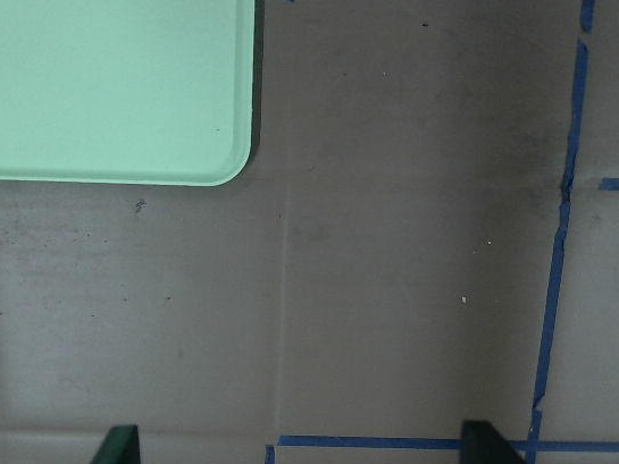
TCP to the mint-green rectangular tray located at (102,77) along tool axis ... 27.6 centimeters
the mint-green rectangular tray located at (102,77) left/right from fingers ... 13.5 centimeters to the left
